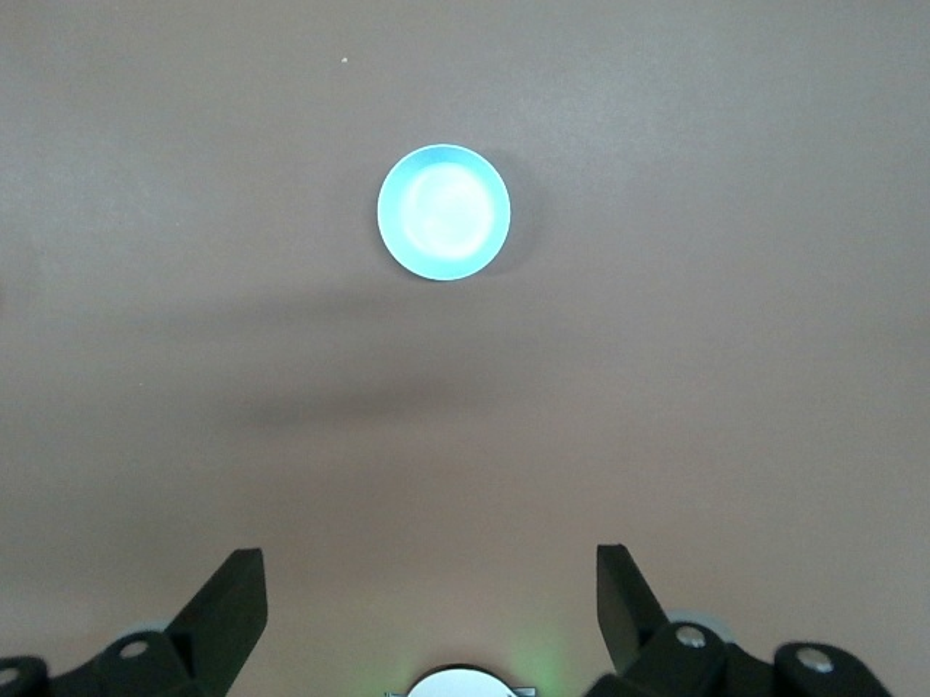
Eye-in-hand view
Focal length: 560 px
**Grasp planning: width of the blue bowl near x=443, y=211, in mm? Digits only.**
126

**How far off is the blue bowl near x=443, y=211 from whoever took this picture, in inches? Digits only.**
21.3

